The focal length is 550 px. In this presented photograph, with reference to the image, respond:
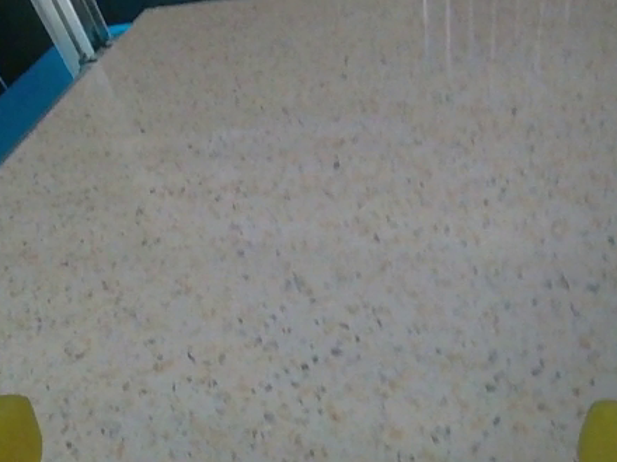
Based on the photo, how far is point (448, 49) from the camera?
1.118 ft

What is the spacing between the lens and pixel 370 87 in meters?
0.325

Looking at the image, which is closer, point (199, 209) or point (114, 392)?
point (114, 392)

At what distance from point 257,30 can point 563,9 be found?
0.216m

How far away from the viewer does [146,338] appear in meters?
0.219

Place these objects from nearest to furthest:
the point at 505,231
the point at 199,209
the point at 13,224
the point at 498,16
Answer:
1. the point at 505,231
2. the point at 199,209
3. the point at 13,224
4. the point at 498,16

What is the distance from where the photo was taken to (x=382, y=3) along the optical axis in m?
0.410

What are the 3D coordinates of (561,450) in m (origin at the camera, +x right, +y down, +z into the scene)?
(0.073, 0.064, 0.159)

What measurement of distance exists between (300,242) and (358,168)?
5.5 centimetres

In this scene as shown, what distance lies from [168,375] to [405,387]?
0.087 metres

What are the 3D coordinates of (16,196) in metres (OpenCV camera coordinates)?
(-0.172, -0.020, 0.316)

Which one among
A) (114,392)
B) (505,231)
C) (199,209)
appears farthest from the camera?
(199,209)

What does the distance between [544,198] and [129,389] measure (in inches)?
7.29

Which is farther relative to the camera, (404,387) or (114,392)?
(114,392)

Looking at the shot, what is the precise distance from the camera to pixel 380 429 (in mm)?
173

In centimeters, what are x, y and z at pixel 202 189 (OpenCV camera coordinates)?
(-5.5, -2.2, 28.4)

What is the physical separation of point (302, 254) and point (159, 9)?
36.8 centimetres

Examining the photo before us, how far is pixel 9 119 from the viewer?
1.470ft

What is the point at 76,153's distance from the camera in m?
0.337

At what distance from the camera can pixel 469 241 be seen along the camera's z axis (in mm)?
223

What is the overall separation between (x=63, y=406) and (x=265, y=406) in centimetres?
7.9

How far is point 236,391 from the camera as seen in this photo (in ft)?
0.635

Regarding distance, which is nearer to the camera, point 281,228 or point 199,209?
point 281,228
